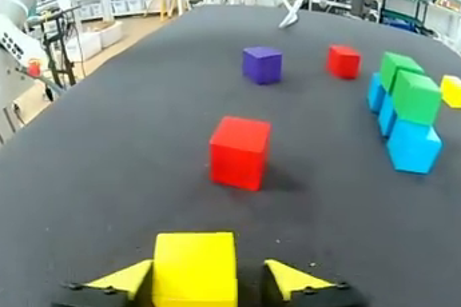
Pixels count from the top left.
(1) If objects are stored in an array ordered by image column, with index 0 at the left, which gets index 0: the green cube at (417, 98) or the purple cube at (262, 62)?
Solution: The purple cube.
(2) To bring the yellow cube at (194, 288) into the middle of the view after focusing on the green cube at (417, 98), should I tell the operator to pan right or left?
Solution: Left.
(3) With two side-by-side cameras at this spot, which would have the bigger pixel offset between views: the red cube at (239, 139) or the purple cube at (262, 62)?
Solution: The red cube.
